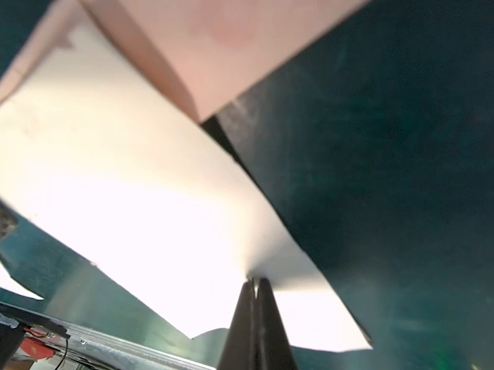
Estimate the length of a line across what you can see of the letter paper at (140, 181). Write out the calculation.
Physical size ≈ 15.3 cm
Opposite edges: (4, 81), (367, 348)
Apparent size = sqrt((367 - 4)^2 + (348 - 81)^2) = 451 px
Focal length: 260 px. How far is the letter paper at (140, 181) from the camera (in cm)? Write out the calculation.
Distance from the camera = focal length * physical size / apparent size = 260 * 15.3 / 451 = 8.8 cm
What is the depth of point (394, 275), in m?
0.07
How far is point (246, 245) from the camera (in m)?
0.08
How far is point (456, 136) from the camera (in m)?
0.04
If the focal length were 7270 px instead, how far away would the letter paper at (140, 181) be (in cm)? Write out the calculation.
Distance from the camera = focal length * physical size / apparent size = 7270 * 15.3 / 451 = 246.6 cm
